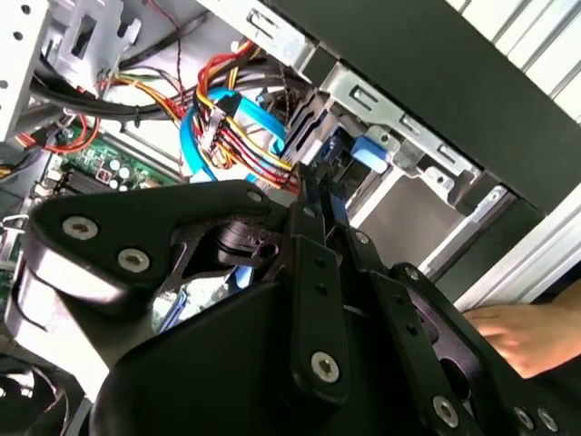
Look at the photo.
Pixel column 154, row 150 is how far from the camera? I'd say 31.3 centimetres.
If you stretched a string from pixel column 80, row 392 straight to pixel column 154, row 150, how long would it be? Approximately 25.1 centimetres.
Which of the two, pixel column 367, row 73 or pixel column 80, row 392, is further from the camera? Pixel column 80, row 392 is further away.
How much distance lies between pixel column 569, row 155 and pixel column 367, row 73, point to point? About 9.8 centimetres apart.
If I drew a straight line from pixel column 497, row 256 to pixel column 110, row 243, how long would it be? They're about 17.3 centimetres apart.
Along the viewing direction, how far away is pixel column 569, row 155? 15.4 centimetres, roughly.
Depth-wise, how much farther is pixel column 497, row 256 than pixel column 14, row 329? 9.6 centimetres.
